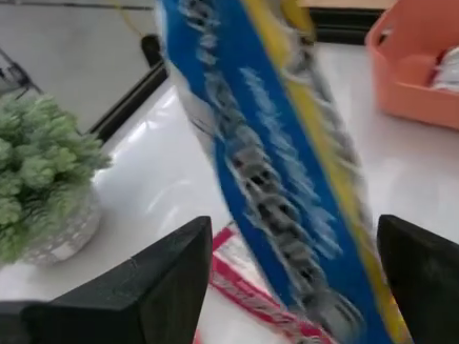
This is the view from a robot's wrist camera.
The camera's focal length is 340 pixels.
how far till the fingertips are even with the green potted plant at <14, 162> About 14.1 cm, forward only.
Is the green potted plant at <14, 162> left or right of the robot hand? Hmm, left.
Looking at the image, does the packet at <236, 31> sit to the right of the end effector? no
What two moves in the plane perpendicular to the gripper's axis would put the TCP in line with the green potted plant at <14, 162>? It's 19.7 cm left and 2.0 cm down in the gripper's frame.
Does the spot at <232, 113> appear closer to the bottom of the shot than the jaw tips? No.
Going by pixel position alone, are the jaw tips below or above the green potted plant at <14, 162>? The jaw tips appear below the green potted plant at <14, 162> in the picture.
